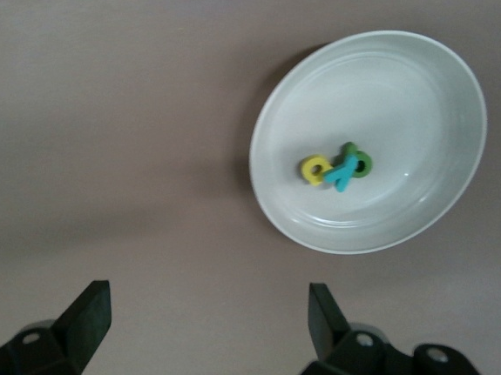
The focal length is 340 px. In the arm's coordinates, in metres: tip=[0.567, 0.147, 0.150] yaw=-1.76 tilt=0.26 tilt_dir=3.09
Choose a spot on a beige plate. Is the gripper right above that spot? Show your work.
Beige plate: at (443, 70)
Spot straight below the gripper: (214, 171)
Gap right in the image ≈ 0.184 m
Gap up in the image ≈ 0.089 m
Image right, in the arm's axes = (cos(yaw), sin(yaw)) = (cos(-1.76), sin(-1.76)) = (-0.188, -0.982)
Image up, in the arm's axes = (-sin(yaw), cos(yaw)) = (0.982, -0.188)
Move = gap right × image right + gap up × image up = 0.184 × (-0.188, -0.982) + 0.089 × (0.982, -0.188) = (0.053, -0.197) m
Target = tip + move = (0.567, 0.147) + (0.053, -0.197) = (0.620, -0.050) m
Distance to move = √(0.053² + (-0.197)²) = 0.204 m
Lined up (within 0.02 m)? 0.204 ≥ 0.02, so no
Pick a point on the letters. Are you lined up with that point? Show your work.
Letters: at (339, 169)
Spot straight below the gripper: (214, 171)
Gap right in the image ≈ 0.108 m
Gap up in the image ≈ 0.006 m
Image right, in the arm's axes = (cos(yaw), sin(yaw)) = (cos(-1.76), sin(-1.76)) = (-0.188, -0.982)
Image up, in the arm's axes = (-sin(yaw), cos(yaw)) = (0.982, -0.188)
Move = gap right × image right + gap up × image up = 0.108 × (-0.188, -0.982) + 0.006 × (0.982, -0.188) = (-0.014, -0.107) m
Target = tip + move = (0.567, 0.147) + (-0.014, -0.107) = (0.553, 0.040) m
Distance to move = √((-0.014)² + (-0.107)²) = 0.108 m
Lined up (within 0.02 m)? 0.108 ≥ 0.02, so no
